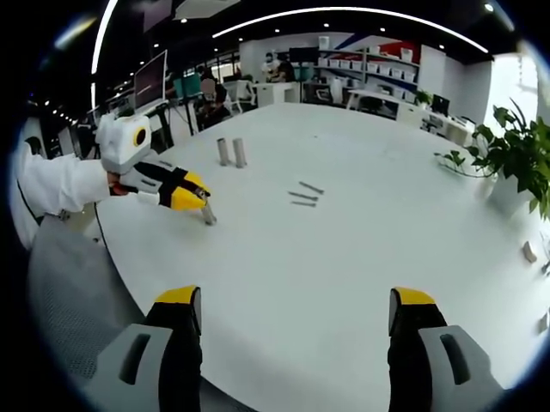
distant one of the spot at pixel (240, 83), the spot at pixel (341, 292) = spot at pixel (240, 83)
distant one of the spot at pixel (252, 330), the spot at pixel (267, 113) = spot at pixel (267, 113)
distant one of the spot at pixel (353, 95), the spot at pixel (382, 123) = spot at pixel (353, 95)
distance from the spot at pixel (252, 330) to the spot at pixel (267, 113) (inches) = 34.5
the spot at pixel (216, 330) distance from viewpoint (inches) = 5.9
